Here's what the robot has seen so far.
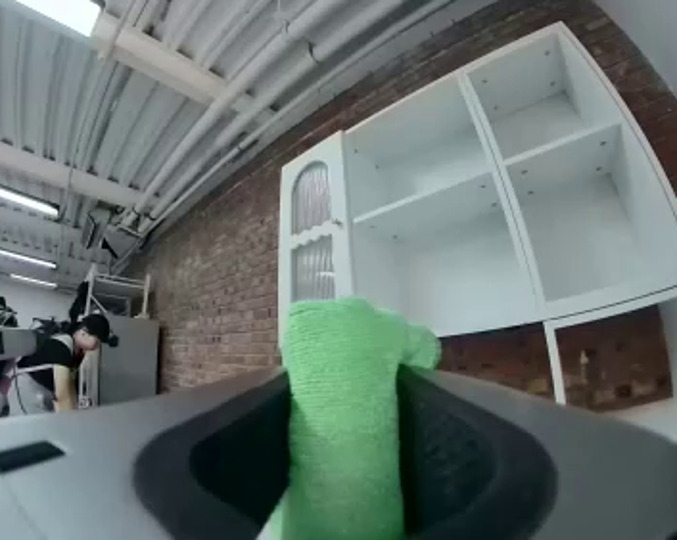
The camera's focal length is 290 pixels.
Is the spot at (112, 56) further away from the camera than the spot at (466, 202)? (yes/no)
yes

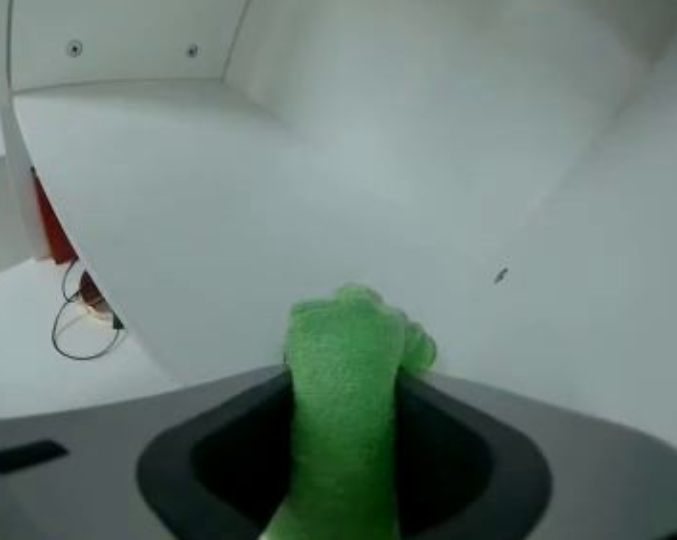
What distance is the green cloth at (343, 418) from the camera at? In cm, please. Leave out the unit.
9.0

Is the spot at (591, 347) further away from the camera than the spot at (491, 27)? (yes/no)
no

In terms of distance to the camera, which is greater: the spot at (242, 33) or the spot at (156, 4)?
spot at (242, 33)

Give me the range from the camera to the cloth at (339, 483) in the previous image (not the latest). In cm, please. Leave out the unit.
8.7

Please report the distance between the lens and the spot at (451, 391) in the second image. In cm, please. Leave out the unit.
8.3

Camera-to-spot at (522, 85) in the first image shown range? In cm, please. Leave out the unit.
63.0

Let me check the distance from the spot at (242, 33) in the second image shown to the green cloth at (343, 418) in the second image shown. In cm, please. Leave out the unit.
38.4

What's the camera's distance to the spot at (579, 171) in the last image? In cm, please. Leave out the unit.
17.7

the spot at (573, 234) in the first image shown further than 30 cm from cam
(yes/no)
yes

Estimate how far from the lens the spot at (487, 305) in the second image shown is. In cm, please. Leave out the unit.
20.2

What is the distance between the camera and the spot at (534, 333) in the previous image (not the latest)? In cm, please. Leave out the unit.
71.1

